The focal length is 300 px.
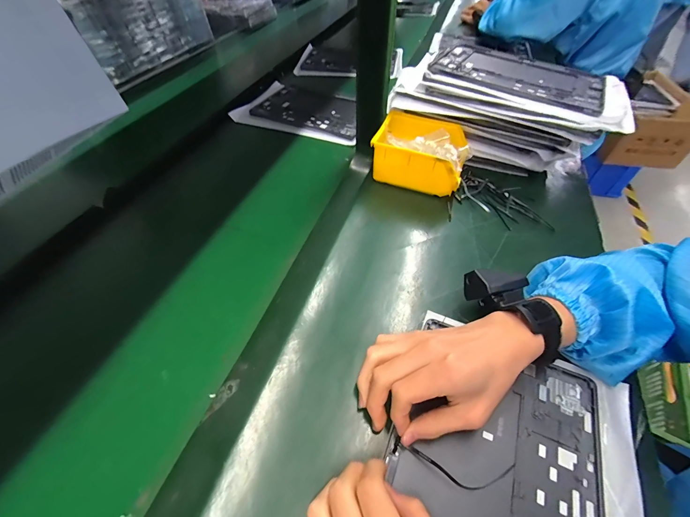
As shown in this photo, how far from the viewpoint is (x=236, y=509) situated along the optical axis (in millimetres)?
235

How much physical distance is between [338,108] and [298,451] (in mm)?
643

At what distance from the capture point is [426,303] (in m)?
0.368

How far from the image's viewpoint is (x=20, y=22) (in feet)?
1.268

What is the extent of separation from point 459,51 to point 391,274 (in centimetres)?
44.0

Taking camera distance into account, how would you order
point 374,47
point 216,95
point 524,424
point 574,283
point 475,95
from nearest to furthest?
point 524,424
point 574,283
point 374,47
point 475,95
point 216,95

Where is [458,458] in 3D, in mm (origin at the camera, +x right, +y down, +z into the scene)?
(98, 172, 257)

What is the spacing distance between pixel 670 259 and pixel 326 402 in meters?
0.380

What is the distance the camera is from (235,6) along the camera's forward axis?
106.1 centimetres

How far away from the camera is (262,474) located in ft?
0.823

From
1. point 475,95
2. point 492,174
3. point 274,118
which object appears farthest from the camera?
point 274,118

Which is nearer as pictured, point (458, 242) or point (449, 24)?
point (458, 242)

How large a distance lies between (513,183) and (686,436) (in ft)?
2.437

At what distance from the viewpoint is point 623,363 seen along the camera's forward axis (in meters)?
0.284

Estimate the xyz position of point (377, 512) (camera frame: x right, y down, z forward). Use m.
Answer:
(0.020, 0.159, 0.186)

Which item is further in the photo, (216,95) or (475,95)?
(216,95)

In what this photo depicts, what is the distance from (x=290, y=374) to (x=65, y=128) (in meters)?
0.487

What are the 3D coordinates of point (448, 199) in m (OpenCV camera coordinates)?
(0.161, -0.091, 0.464)

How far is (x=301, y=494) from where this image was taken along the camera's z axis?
0.249 m

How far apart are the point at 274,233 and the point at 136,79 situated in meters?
0.738

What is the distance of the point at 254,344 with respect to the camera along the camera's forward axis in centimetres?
31.8

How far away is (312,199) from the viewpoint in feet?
1.601

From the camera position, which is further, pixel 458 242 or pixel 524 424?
pixel 458 242
